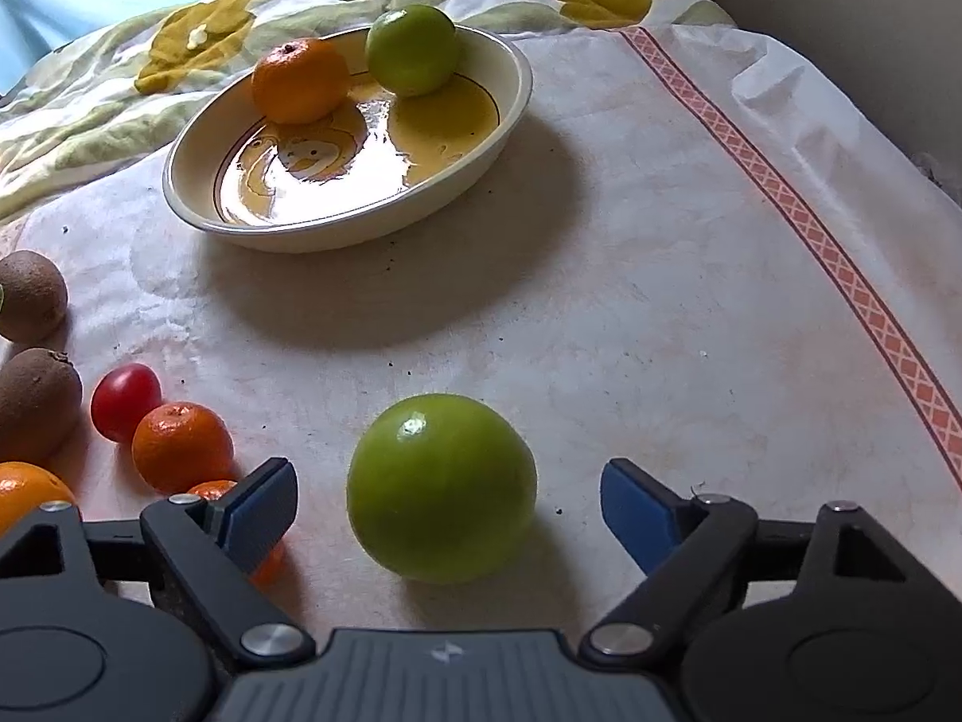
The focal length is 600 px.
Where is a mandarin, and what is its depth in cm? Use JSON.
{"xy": [299, 80], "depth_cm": 30.8}
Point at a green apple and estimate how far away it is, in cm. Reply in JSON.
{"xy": [440, 487], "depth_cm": 11.6}
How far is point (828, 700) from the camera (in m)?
0.04
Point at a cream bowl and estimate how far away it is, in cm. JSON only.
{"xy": [356, 231], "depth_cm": 23.8}
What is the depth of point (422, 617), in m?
0.17
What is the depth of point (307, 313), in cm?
24.9
